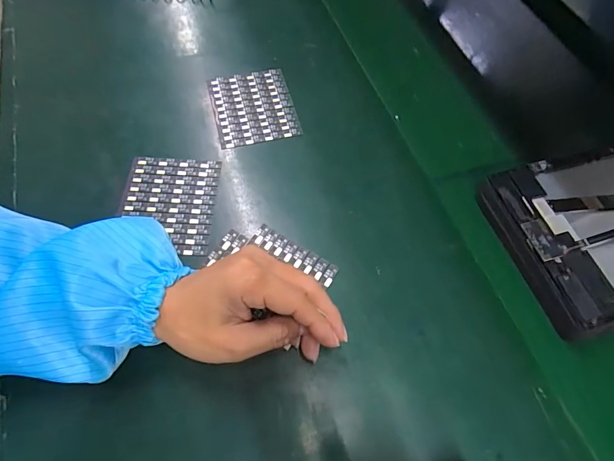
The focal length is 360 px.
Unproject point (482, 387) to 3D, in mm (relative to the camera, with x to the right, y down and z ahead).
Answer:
(128, 115, 265)

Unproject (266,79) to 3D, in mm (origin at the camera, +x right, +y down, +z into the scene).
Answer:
(-44, -164, 395)

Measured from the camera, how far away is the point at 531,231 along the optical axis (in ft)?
1.03

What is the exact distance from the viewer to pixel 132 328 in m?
0.23

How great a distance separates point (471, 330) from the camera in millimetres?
286

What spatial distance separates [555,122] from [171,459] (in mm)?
1546

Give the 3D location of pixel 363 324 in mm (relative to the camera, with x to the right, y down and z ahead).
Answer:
(45, 75, 288)

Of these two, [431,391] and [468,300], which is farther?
[468,300]

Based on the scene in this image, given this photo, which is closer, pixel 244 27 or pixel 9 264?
pixel 9 264

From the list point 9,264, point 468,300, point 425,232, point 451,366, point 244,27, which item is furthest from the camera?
point 244,27

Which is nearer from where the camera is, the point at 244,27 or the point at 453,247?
the point at 453,247

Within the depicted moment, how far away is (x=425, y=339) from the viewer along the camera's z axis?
0.927 ft

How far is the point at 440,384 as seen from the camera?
0.27 meters

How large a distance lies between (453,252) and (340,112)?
0.20 metres

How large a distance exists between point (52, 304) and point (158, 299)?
0.227ft

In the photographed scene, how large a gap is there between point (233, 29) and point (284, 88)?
0.11 meters

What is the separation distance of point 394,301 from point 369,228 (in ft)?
0.23

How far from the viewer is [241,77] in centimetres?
39.4

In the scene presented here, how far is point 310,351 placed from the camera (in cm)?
25.2

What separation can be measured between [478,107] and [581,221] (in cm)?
111.3

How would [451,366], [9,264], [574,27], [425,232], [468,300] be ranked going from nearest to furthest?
[9,264], [451,366], [468,300], [425,232], [574,27]

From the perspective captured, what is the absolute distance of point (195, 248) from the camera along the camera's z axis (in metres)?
0.31

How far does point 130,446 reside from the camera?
0.823 ft
